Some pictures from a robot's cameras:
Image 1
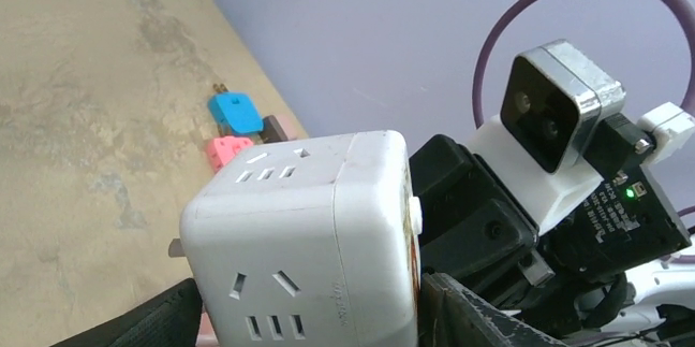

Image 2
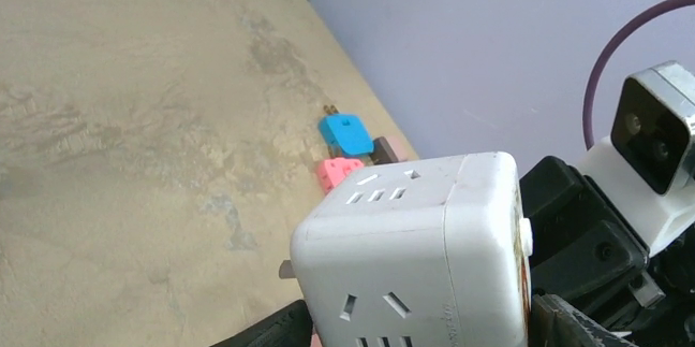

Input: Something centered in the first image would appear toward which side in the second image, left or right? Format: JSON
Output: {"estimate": "right"}
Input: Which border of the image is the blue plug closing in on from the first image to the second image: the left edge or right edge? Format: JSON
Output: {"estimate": "right edge"}
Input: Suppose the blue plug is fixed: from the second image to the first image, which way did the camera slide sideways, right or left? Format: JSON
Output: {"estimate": "right"}
